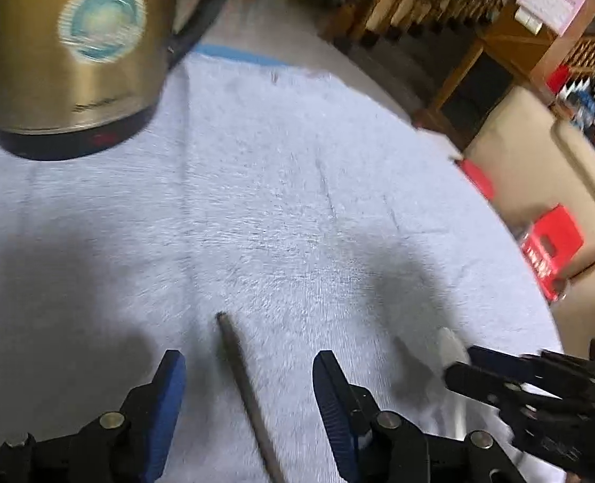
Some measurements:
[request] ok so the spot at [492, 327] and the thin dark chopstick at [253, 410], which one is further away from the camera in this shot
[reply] spot at [492, 327]
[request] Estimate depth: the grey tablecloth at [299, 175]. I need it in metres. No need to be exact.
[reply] 0.26
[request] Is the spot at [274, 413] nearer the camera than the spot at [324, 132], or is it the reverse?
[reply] spot at [274, 413]
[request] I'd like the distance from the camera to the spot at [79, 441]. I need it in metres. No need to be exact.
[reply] 0.05
